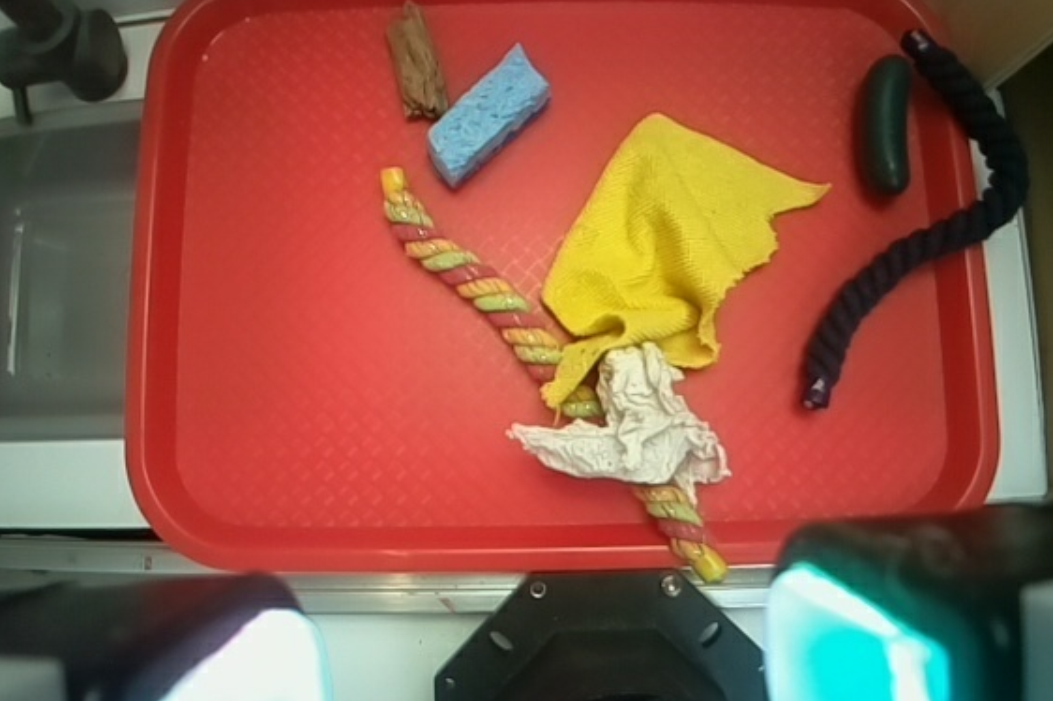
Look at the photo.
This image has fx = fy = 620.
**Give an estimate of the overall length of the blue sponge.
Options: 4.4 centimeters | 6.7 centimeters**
6.7 centimeters

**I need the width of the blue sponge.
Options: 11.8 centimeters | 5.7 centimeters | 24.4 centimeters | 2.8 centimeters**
2.8 centimeters

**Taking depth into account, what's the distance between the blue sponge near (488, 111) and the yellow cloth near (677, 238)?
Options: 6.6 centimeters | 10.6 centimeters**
10.6 centimeters

